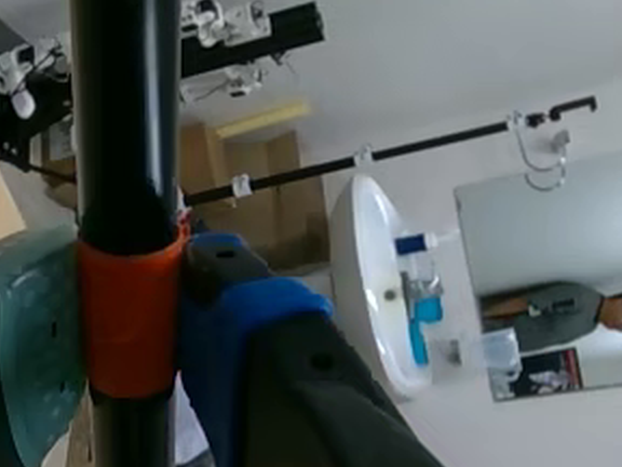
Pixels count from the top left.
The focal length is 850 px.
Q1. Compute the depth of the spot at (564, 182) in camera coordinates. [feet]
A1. 7.8

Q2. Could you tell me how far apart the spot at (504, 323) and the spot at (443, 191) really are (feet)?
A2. 1.3

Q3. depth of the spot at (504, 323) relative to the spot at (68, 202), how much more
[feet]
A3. 1.1

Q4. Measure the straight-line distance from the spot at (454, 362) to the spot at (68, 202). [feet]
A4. 3.7

